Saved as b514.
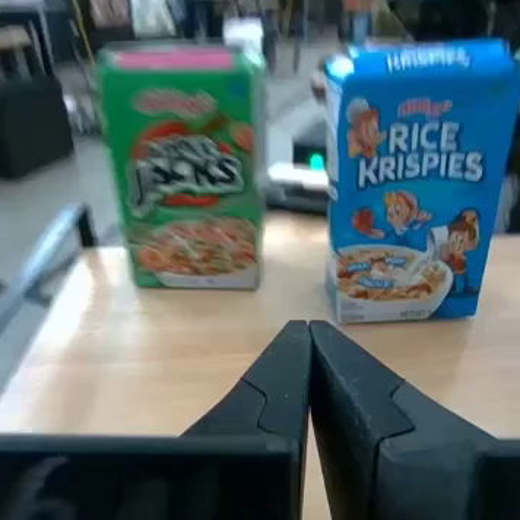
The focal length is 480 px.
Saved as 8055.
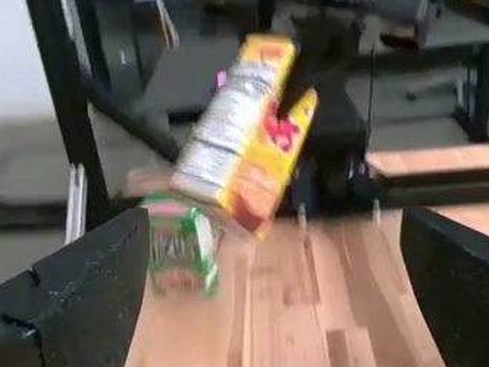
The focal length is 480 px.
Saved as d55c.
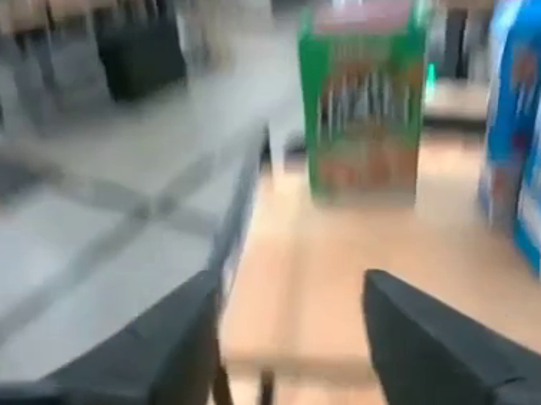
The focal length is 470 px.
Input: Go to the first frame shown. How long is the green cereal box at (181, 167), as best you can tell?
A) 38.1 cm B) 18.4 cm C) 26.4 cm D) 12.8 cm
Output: D) 12.8 cm
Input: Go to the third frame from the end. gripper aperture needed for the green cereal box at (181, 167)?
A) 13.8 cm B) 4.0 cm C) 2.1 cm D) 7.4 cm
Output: D) 7.4 cm
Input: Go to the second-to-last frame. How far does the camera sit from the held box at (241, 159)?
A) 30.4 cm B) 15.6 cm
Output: A) 30.4 cm
